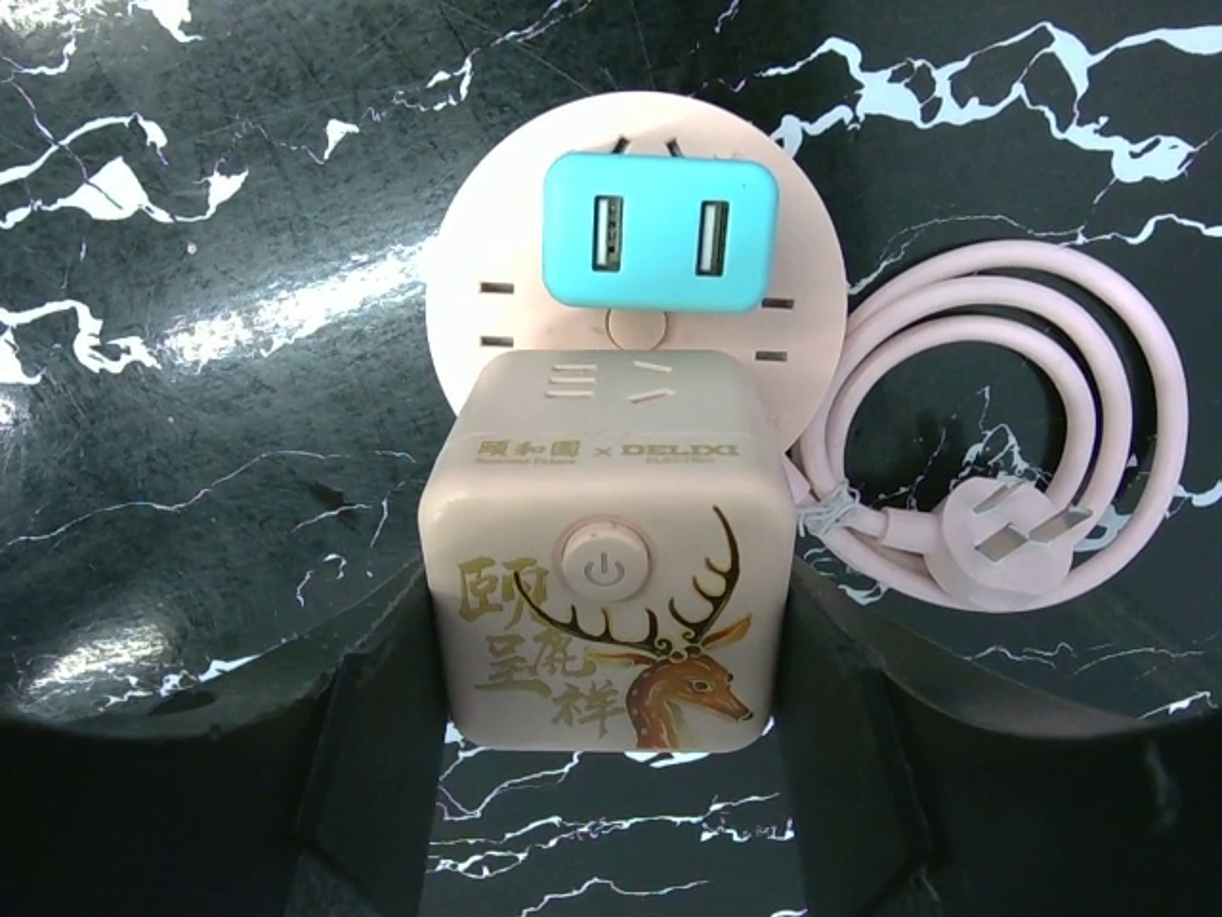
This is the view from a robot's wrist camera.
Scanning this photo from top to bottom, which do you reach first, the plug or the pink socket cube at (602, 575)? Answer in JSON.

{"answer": "the plug"}

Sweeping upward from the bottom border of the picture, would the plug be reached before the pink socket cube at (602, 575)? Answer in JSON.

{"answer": "no"}

